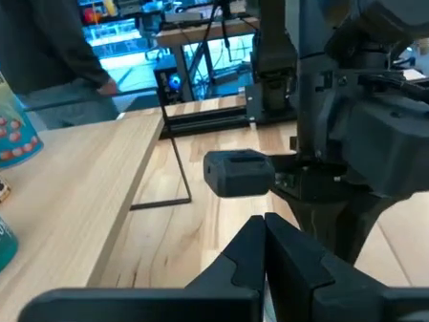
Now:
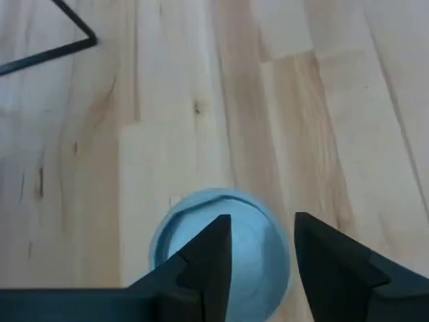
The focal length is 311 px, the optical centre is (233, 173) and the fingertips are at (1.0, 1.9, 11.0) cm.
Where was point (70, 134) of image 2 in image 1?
[163, 252]
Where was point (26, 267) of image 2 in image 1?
out of view
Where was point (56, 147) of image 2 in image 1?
[150, 260]
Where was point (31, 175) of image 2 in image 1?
[126, 275]
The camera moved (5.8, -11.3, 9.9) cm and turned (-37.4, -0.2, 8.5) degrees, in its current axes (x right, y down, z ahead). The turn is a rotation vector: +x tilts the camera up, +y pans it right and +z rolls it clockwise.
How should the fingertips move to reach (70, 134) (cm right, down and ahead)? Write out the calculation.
Match in image 1: (163, 252)
Lens distortion: small
Corrected for the turn = (163, 252) rotated by (37.4, 0.2, -8.5) degrees = (158, 51)
Parallax in x = 158 − 70 = 88 px
Pixels from centre = 158 − 233 = -75 px
Depth = (focal length × move right − pixels from centre × move ahead) ÷ parallax = (311 × 5.8 − (-75) × 9.9) ÷ 88 = (1803.8 − (-742.5)) ÷ 88 = 2546.3 ÷ 88 = 28.9 cm
Right of the camera ≈ -15.3 cm
Down from the camera ≈ -3.6 cm
From the fingertips = (right, down, depth) − fingertips = (-15.3, -3.6, 28.9) − (1.0, 1.9, 11.0) = (-16.3, -5.5, 17.9) cm
Is that point where the fingertips would close? no
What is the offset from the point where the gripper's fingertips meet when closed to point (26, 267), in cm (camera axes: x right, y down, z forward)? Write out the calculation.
Match in image 1: out of view, so can't triangulate
Depth by eye ≈ 25.8 cm
Right of the camera ≈ -17.4 cm
Down from the camera ≈ 7.9 cm
From the fingertips = (right, down, depth) − fingertips = (-17.4, 7.9, 25.8) − (1.0, 1.9, 11.0) = (-18.4, 6.0, 14.8) cm
Is that point where the fingertips would close? no
